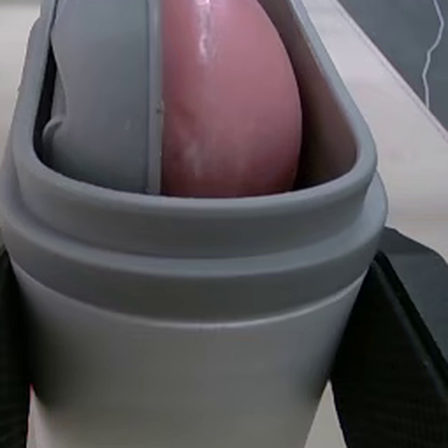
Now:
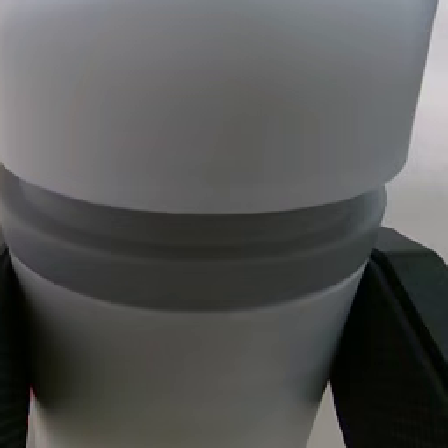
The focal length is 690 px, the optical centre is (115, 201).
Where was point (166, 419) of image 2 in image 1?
moved
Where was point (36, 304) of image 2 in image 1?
on the gripper
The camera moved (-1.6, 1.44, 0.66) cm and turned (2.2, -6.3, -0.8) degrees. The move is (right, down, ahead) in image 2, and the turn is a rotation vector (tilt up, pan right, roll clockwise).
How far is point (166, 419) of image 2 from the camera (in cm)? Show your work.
Same point in image 1: it moved, so can't triangulate
Estimated depth ≈ 7.7 cm
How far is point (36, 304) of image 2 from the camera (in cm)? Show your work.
Same point in image 1: it moves with the camera, so can't triangulate
Estimated depth ≈ 7.4 cm
